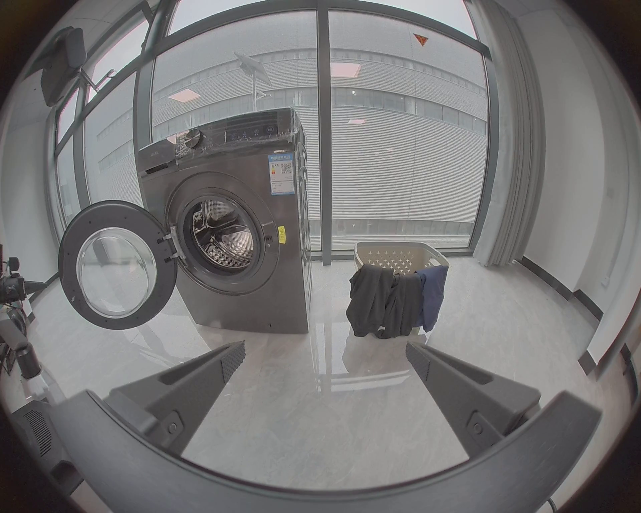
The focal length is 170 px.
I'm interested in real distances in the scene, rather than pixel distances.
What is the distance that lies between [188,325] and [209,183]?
76.8 cm

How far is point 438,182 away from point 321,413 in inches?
64.61

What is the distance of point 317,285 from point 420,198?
1.058 meters

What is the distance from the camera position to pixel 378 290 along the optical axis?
57.4 centimetres

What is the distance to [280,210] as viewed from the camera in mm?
489

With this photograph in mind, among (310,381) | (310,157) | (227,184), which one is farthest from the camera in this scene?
(310,157)

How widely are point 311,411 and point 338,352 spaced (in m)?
0.261

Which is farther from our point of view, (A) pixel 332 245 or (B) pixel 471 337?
(A) pixel 332 245

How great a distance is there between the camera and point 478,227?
130.6 centimetres

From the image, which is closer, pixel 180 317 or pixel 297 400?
pixel 297 400

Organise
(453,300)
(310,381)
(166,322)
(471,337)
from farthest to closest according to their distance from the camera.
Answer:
(453,300)
(166,322)
(471,337)
(310,381)

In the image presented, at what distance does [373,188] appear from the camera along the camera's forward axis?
1214mm

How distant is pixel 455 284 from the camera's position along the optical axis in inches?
40.29

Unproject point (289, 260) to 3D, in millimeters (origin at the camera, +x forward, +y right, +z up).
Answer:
(564, -104, -13)

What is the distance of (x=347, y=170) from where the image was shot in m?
1.155

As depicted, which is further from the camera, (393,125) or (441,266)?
(393,125)

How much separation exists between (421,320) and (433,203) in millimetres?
1096

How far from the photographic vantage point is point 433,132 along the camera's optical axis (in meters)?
1.006

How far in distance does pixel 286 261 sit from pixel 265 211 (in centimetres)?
17.2

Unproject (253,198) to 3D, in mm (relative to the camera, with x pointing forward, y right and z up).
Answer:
(474, -197, 169)

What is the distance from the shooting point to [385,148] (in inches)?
42.50

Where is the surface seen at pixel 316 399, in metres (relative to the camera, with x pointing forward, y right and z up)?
(0.490, -0.014, -0.490)

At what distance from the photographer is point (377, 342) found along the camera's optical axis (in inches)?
27.44
